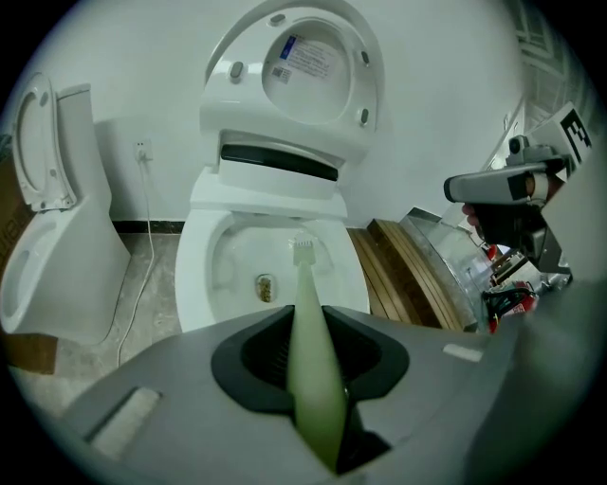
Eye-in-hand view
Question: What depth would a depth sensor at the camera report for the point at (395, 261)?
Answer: Approx. 32.2 inches.

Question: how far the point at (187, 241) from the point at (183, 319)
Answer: Approx. 5.5 inches.

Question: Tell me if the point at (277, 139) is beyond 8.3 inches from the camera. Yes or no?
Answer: Yes.

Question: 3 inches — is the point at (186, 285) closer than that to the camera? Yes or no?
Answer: No.

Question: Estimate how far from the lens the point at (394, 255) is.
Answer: Approx. 32.6 inches.

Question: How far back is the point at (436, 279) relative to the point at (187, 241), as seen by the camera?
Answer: Approx. 20.9 inches.

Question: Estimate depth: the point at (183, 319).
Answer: Approx. 5.7 inches.

